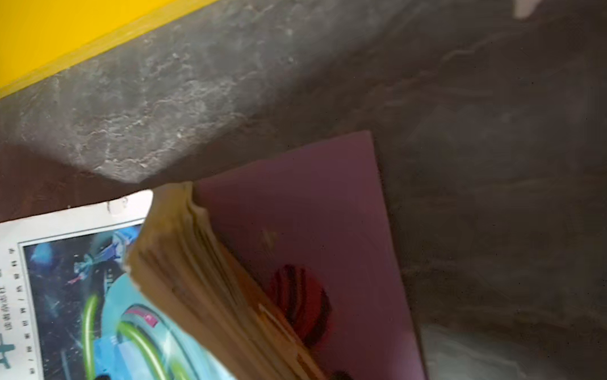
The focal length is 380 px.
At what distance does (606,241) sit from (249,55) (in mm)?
112

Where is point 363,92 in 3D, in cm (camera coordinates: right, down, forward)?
(1.7, -2.9, 12.7)

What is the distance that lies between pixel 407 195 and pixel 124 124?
5.25 inches

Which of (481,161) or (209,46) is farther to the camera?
(209,46)

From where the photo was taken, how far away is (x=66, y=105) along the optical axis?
19.8 cm

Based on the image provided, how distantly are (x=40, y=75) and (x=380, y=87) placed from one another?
0.661 ft

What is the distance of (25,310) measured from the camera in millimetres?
139

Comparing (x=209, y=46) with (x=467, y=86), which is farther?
(x=209, y=46)

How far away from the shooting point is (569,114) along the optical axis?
0.11 meters

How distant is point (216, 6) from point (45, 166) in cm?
15.1

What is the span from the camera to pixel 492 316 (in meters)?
0.12

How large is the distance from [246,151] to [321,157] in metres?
0.03

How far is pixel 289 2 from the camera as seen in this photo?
136mm

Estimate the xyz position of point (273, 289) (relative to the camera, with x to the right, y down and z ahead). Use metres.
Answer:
(-0.012, 0.034, 0.144)

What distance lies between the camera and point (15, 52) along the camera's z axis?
0.667 ft

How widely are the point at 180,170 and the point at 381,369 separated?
10.3 centimetres

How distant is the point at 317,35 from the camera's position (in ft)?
0.43

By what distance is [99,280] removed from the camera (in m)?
0.14

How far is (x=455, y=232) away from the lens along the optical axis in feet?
0.39

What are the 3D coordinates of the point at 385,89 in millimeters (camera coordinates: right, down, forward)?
(23, -29, 125)
